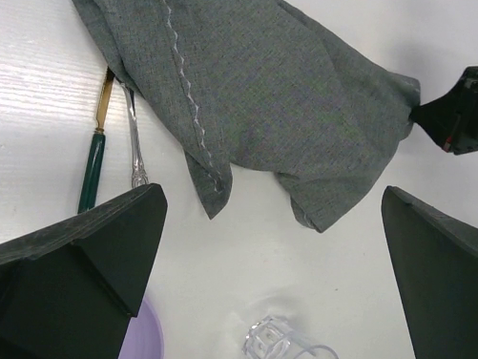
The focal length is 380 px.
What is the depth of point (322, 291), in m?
0.488
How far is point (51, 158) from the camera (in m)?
0.323
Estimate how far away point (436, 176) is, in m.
0.585
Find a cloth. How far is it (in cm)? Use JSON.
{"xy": [257, 89], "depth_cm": 39.3}
